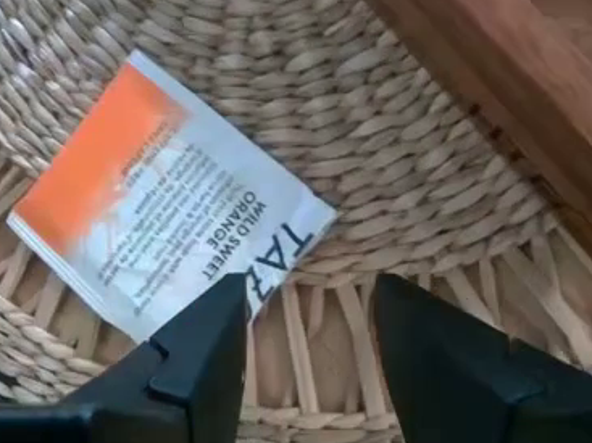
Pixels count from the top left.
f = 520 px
Question: For this image, determine the depth of point (539,161).
Answer: 11.3 cm.

Question: how far is point (63,256) from point (297,266) in real life
Answer: 6.7 cm.

Question: From this vantage point, how far off is point (215,139)?
Answer: 14.3 cm.

Question: Point (10,281) — depth?
Answer: 15.8 cm.

Question: camera to point (63,256) distance pls
Answer: 14.8 cm.

Question: distance from camera to point (297,266)?
Answer: 14.1 cm.

Question: What's the depth to point (263,100)?
Answer: 14.3 cm.

